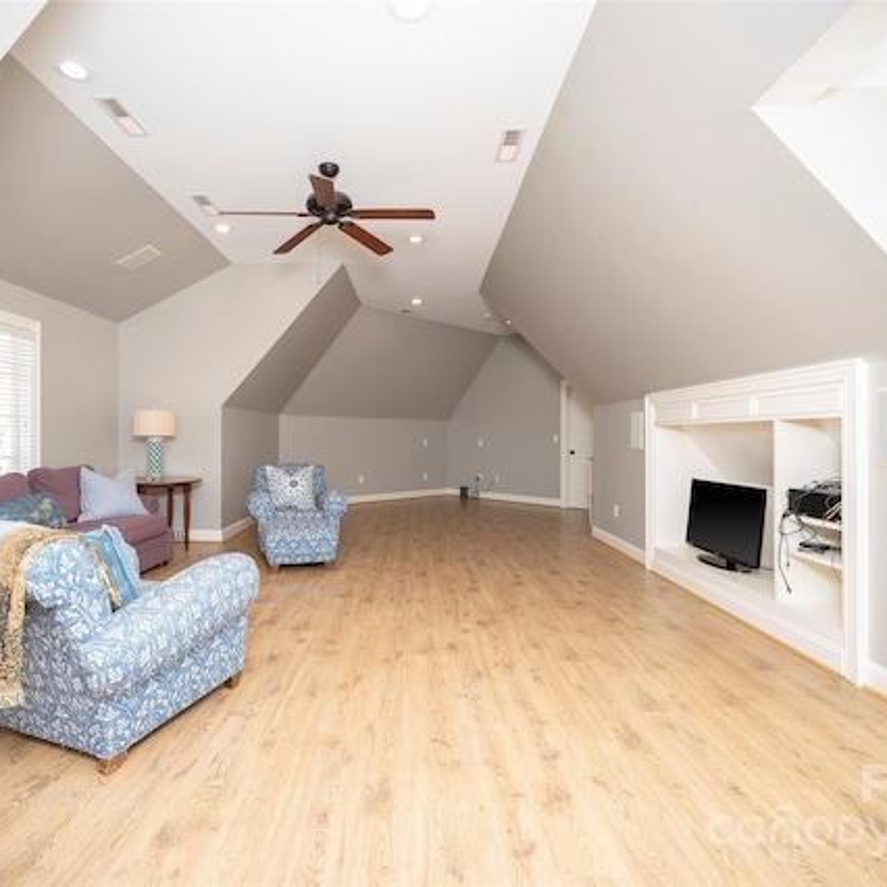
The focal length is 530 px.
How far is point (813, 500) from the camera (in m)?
3.04
